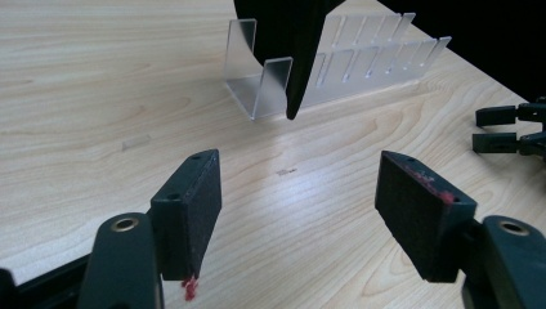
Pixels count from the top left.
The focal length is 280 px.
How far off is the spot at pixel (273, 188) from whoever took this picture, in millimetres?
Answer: It's roughly 228 millimetres from the lens.
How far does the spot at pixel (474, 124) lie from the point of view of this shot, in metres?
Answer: It's about 0.369 metres away.
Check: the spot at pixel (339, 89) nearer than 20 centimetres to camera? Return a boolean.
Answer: False
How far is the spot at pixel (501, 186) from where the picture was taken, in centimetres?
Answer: The camera is 30.0 centimetres from the spot at pixel (501, 186).
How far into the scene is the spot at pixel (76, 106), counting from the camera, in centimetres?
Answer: It's roughly 23.2 centimetres from the lens.
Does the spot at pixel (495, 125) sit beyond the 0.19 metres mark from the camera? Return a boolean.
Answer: True
